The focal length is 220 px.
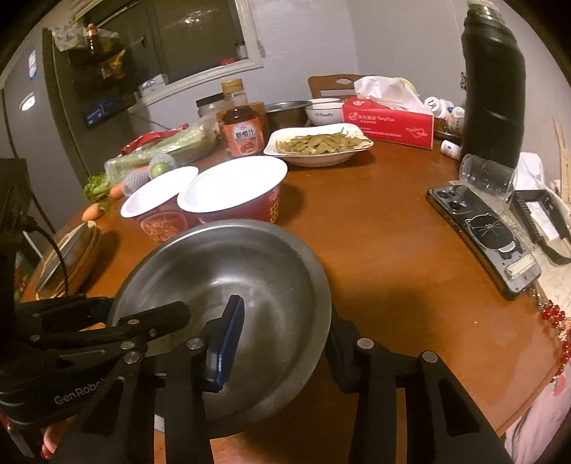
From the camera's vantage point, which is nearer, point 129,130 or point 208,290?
point 208,290

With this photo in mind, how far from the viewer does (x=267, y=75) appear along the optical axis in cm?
105.2

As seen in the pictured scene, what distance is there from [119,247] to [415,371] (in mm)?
343

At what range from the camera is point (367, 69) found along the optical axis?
93.9 centimetres

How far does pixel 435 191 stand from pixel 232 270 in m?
0.233

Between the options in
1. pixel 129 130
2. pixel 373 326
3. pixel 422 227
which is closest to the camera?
pixel 373 326

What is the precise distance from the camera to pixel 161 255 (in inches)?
6.01

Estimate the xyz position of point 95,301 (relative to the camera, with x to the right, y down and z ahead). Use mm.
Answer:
(-135, 42, 114)

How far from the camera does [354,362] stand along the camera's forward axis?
0.070m

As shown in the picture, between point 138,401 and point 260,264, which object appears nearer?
point 138,401

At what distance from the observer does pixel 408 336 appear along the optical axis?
4.57 inches

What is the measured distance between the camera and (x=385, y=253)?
17.0cm

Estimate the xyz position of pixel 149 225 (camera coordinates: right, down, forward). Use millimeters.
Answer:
(-145, -21, 211)

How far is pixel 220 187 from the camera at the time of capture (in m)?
0.227

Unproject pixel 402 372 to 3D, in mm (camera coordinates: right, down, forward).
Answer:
(45, 48, 63)

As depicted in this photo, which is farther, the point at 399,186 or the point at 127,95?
the point at 127,95

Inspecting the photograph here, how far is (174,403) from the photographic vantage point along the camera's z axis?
0.150 feet

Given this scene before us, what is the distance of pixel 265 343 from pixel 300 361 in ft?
0.181

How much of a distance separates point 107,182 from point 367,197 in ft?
1.890

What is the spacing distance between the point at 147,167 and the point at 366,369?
50.8cm

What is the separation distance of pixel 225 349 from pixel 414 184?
276 millimetres

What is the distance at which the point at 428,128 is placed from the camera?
0.281 meters

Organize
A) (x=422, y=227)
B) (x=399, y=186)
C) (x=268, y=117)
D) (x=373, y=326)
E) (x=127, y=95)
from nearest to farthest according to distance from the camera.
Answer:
(x=373, y=326), (x=422, y=227), (x=399, y=186), (x=268, y=117), (x=127, y=95)
